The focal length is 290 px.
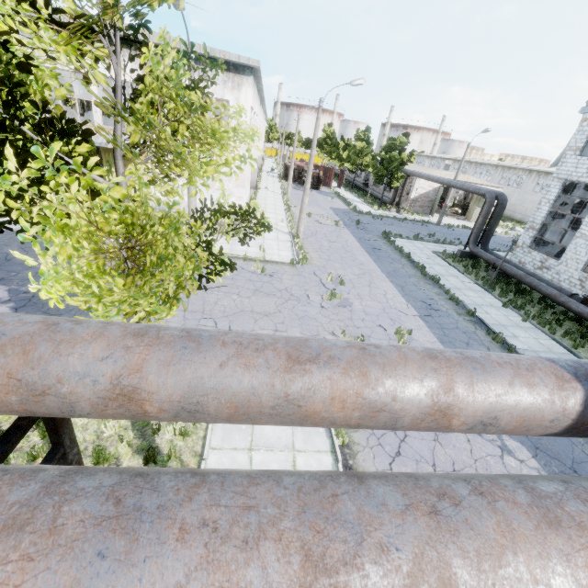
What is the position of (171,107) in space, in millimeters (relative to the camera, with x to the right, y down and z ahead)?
(-1833, -2795, 4395)

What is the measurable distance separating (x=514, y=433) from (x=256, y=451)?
19.9 ft

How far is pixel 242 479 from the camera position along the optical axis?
45.3 inches

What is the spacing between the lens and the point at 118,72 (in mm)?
4395

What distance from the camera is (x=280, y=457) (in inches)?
270

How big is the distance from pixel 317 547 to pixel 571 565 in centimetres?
93

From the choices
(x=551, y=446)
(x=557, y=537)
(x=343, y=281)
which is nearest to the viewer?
(x=557, y=537)

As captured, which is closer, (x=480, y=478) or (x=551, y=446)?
(x=480, y=478)

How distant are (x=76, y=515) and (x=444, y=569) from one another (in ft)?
3.97

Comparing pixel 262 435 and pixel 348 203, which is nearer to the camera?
pixel 262 435

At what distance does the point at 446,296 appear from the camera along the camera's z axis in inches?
659

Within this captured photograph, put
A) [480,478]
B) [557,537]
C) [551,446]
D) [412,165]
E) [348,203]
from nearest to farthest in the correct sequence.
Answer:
[557,537]
[480,478]
[551,446]
[348,203]
[412,165]

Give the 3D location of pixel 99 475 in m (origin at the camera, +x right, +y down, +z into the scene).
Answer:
(-0.72, 0.67, 1.09)

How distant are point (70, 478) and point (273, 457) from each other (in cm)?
656

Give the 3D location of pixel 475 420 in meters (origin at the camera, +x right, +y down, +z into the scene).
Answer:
(1.17, 0.82, 1.90)

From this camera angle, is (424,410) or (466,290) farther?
(466,290)

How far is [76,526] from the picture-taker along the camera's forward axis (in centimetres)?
91

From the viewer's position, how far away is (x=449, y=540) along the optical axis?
3.40ft

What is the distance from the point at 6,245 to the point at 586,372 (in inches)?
787

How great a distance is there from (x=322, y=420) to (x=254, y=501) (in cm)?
80

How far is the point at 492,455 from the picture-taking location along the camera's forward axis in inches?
307

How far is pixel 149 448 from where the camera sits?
6121 mm

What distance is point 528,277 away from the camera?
18141 millimetres
